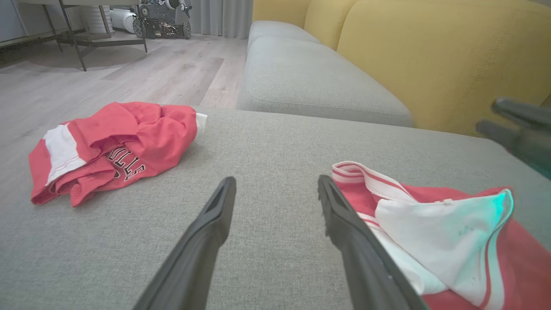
Prompt: Which one is less deep in the scene, the point at (166, 212) or the point at (95, 108)? Answer in a sentence.
Response: Of the point at (95, 108) and the point at (166, 212), the one nearer the lens is the point at (166, 212).

Prompt: what is distance of the point at (385, 218) to the camera
Answer in a sentence.
Response: The camera sees the point at (385, 218) at a depth of 19.3 cm.

Prompt: Work out how much farther the point at (134, 59) lies from the camera than the point at (466, 178) does. Answer in a sentence.
Response: The offset in depth of the point at (134, 59) relative to the point at (466, 178) is 149.3 cm.

Prompt: Depth to the point at (72, 100), please. Answer in a sentence.
Response: The point at (72, 100) sits 111.6 cm from the camera.

Prompt: What is the distance between the camera and the point at (131, 38)? Answer in a sentence.
Response: From where the picture was taken, the point at (131, 38) is about 244.3 cm away.

Prompt: Let me check the distance from the point at (134, 59) to the point at (166, 212). Answer in a sentence.
Response: As the crow flies, the point at (134, 59) to the point at (166, 212) is 219.0 cm.

